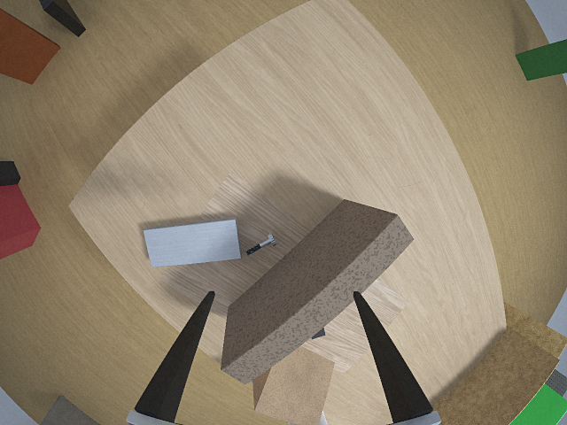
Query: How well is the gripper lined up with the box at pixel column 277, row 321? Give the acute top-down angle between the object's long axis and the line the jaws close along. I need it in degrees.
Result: roughly 43°
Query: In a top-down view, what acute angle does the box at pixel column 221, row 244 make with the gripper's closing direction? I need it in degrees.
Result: roughly 6°
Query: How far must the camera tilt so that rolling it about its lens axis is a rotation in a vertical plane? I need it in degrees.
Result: roughly 78°
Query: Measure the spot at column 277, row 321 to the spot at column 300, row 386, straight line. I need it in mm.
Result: roughly 226 mm
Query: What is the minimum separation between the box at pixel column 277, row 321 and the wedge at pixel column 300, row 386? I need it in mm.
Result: roughly 71 mm
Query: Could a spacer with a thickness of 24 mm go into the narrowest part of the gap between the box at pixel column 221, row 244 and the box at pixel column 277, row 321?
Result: yep
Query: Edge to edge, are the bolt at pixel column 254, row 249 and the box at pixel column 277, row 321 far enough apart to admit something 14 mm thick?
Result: yep
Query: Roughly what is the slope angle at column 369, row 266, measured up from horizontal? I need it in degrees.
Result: roughly 0°
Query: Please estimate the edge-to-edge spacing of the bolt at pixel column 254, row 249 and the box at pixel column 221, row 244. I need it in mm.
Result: roughly 6 mm
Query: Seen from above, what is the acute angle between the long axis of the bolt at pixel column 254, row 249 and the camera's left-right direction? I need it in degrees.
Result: roughly 28°
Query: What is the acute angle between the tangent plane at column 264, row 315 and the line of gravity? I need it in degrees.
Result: roughly 0°
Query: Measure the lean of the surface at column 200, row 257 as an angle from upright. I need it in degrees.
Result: roughly 90°
